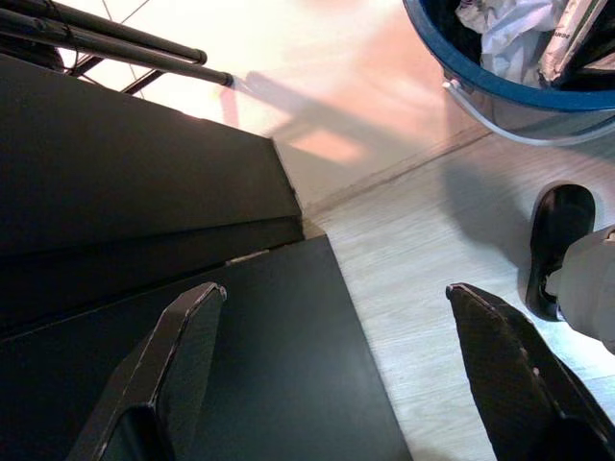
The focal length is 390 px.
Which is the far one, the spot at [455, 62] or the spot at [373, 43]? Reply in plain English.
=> Comparing how far the spot at [455, 62] and the spot at [373, 43] are from the camera, the farther is the spot at [373, 43].
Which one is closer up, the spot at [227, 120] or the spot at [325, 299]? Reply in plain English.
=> Between the spot at [227, 120] and the spot at [325, 299], the lens is nearest to the spot at [325, 299].
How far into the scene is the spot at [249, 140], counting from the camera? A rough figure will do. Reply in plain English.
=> The spot at [249, 140] has a depth from the camera of 65 cm.
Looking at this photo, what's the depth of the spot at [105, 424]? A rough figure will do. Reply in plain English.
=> Along the camera's viewing axis, the spot at [105, 424] is 6 cm out.
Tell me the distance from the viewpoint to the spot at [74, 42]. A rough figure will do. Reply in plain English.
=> From the look of it, the spot at [74, 42] is 46 cm from the camera.
